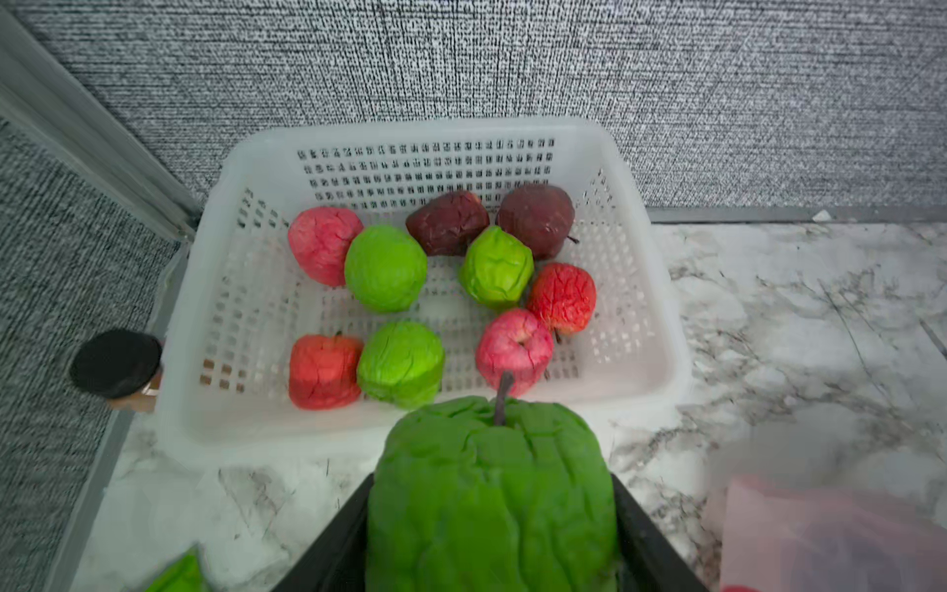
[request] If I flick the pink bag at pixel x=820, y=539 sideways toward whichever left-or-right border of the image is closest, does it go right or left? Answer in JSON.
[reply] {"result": "right"}
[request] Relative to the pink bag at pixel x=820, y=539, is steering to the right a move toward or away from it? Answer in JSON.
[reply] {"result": "toward"}
